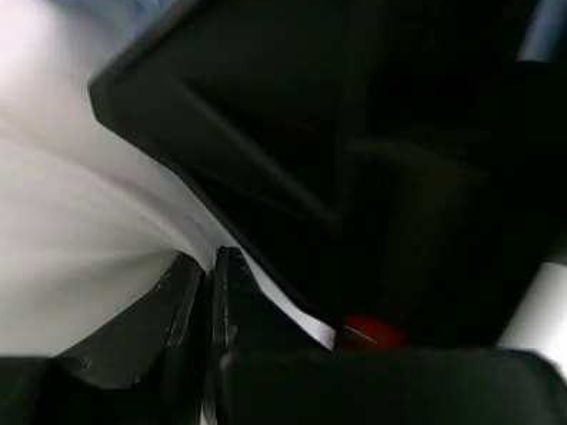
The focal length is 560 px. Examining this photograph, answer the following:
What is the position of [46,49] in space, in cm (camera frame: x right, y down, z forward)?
(-9.5, -6.6, 21.4)

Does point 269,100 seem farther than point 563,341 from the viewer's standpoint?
No

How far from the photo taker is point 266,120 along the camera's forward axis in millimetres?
96

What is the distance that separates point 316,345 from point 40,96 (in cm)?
18.3

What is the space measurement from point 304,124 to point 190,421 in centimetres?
5.7

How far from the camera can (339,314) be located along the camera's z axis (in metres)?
0.09

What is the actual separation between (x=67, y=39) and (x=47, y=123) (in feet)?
0.12

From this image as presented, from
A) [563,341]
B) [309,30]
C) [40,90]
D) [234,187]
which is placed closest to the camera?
[309,30]

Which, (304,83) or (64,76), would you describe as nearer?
(304,83)

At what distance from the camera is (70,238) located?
0.771 feet

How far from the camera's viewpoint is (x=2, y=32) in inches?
8.34

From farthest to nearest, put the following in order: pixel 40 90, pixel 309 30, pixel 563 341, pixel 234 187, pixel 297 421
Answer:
pixel 563 341, pixel 40 90, pixel 234 187, pixel 309 30, pixel 297 421

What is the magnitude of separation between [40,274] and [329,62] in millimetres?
210

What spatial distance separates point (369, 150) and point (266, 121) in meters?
0.03

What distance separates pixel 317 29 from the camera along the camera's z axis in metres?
0.08

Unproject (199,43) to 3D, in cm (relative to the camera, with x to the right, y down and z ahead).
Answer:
(-1.4, -2.8, 9.2)

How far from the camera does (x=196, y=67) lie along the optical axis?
97 millimetres

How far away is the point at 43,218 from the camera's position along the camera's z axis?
236mm

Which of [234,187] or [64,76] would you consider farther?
[64,76]

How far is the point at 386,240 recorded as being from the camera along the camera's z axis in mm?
75

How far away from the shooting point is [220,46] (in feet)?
0.29

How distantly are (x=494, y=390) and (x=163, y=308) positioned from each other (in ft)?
0.24

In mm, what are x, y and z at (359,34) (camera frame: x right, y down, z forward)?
(8, -20, 63)
